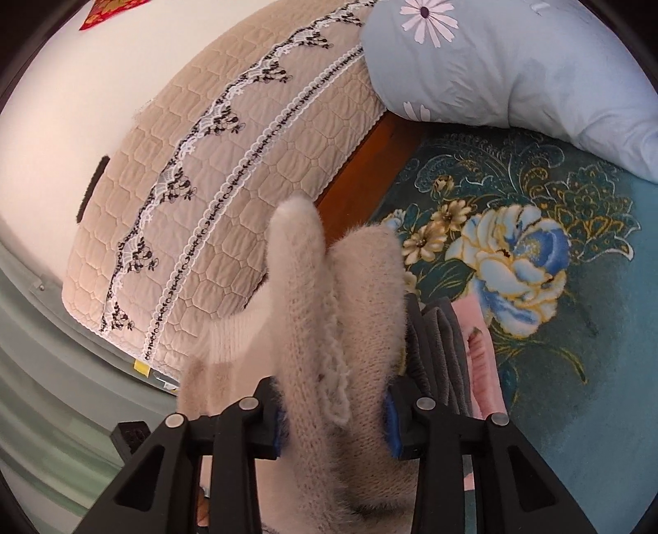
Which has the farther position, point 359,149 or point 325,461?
point 359,149

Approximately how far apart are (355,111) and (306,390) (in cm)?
61.0

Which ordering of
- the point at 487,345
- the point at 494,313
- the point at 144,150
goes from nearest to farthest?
the point at 487,345 → the point at 494,313 → the point at 144,150

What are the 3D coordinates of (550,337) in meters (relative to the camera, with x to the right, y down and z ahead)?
(0.234, 0.049, 0.199)

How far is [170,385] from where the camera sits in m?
0.608

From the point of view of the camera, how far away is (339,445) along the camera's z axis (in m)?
0.085

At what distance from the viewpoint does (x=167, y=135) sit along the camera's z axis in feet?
1.239

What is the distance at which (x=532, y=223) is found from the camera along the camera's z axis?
0.266 m

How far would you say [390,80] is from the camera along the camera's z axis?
0.407m

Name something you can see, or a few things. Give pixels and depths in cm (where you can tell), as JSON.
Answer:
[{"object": "sweater", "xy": [313, 329]}, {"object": "dark teal floral cover", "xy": [535, 255], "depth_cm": 25.0}]

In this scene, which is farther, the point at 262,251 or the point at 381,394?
the point at 262,251

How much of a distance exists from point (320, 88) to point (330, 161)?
0.614 feet

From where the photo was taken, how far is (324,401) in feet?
0.285

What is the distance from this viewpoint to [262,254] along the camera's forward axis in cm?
51.1

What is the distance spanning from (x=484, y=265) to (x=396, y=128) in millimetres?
452

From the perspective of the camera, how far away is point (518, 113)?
0.257 metres

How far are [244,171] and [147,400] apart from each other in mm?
809

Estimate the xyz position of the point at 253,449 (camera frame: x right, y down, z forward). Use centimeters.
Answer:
(-2.5, 4.9, 6.5)
